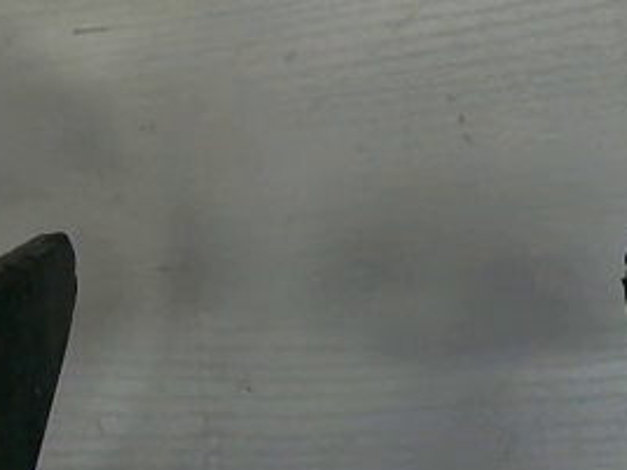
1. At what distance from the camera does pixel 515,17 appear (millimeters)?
213 millimeters from the camera.
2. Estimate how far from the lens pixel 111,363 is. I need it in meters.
Estimated at 0.24 meters.
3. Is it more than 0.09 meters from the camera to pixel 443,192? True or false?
true
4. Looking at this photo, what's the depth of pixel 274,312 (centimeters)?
The depth is 23 centimeters.
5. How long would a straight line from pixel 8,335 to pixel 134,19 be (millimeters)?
It's about 120 millimeters.
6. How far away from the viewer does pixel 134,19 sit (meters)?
Close to 0.23 meters.
